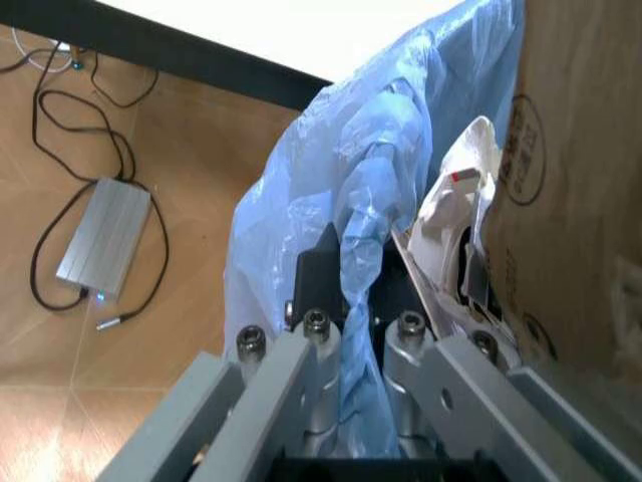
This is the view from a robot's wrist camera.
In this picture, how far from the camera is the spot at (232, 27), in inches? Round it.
About 9 in.
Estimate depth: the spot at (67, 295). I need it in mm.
About 781 mm.
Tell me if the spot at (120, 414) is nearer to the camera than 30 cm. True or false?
False.
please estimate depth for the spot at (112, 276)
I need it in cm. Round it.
About 81 cm.
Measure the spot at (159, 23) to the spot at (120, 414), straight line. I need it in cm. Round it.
About 74 cm.
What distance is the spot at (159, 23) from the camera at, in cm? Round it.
About 22 cm.
